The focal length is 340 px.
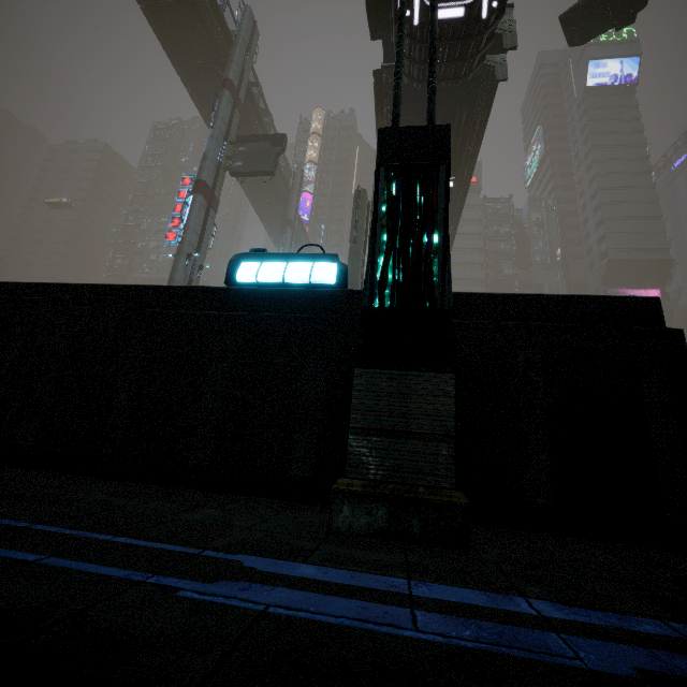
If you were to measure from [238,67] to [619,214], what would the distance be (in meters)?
61.3

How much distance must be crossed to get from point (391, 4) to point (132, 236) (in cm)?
7788

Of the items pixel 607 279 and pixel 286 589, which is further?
pixel 607 279

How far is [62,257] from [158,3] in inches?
2936

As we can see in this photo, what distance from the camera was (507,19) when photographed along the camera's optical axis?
1428cm

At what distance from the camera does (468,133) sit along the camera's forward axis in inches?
719

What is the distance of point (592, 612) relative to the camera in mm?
1178

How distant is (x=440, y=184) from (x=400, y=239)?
60 cm

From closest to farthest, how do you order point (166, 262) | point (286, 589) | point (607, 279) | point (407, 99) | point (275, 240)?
point (286, 589), point (407, 99), point (275, 240), point (607, 279), point (166, 262)

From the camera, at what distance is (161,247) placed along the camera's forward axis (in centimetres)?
7112

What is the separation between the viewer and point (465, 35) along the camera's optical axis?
1149 cm

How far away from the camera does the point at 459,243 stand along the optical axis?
60.3 m

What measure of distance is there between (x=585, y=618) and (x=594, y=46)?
96.0 meters

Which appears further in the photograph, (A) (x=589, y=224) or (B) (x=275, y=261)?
(A) (x=589, y=224)

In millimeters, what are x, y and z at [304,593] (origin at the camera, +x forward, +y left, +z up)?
(1106, 126, -804)

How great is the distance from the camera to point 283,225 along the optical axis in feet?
125

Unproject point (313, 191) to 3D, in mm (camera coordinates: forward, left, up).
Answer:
(67000, 5758, 29627)

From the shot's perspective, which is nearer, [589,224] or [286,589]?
[286,589]

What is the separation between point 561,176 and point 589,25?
6071 centimetres

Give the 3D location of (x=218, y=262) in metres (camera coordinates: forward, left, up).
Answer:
(74.56, 27.15, 17.59)

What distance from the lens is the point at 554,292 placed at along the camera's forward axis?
58312 mm

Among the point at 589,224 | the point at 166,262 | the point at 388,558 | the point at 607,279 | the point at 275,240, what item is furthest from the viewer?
the point at 166,262

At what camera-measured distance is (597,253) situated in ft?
188
